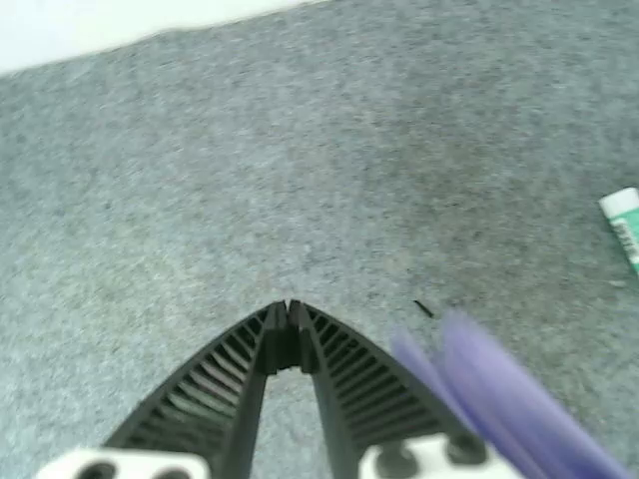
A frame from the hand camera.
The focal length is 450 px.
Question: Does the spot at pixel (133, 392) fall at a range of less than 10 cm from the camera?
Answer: No

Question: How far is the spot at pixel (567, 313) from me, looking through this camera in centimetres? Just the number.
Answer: 25.3

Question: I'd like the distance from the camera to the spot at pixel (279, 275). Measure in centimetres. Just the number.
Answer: 26.5

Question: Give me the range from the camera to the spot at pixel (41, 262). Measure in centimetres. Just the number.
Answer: 27.2

